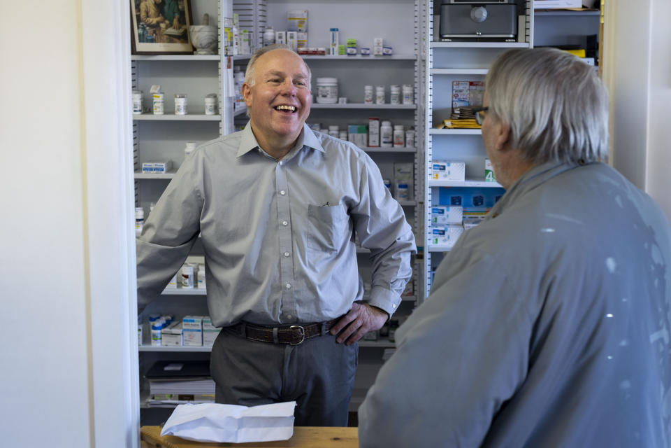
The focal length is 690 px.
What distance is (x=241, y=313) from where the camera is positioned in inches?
86.5

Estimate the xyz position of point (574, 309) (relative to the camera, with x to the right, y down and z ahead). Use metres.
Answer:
(0.36, 0.13, 1.04)

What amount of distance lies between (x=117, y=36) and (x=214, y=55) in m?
2.79

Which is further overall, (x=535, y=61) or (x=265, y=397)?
(x=265, y=397)

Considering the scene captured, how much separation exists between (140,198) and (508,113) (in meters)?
3.57

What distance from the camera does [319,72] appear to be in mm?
5328

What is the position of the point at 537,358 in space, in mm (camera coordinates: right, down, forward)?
(310, 205, 1062)

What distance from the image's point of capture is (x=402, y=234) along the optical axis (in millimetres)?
2504

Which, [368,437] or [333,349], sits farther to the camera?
[333,349]

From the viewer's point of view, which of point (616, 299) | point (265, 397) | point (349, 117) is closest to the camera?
point (616, 299)

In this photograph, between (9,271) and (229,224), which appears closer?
(9,271)

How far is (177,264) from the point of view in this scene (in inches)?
90.3

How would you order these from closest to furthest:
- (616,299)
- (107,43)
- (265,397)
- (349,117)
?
1. (616,299)
2. (107,43)
3. (265,397)
4. (349,117)

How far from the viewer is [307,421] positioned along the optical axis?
2297 mm

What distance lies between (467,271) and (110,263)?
725 mm

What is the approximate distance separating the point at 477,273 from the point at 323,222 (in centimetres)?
125

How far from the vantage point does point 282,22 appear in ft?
17.6

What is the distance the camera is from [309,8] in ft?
17.6

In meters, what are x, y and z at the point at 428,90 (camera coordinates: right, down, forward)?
(0.52, -0.74, 3.87)

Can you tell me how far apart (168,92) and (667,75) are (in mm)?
3402

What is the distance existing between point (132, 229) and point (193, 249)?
307cm

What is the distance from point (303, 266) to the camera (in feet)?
7.27

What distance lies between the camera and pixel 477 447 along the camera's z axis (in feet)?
3.59
